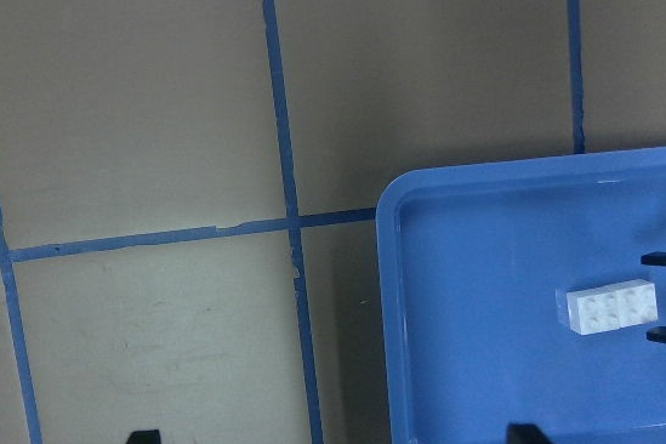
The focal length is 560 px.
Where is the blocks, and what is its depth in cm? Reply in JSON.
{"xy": [613, 306], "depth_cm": 45.9}
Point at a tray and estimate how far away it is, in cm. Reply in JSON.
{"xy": [466, 345], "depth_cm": 48.0}
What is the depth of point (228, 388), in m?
0.483
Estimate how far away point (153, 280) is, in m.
0.471
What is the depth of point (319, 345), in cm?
47.9
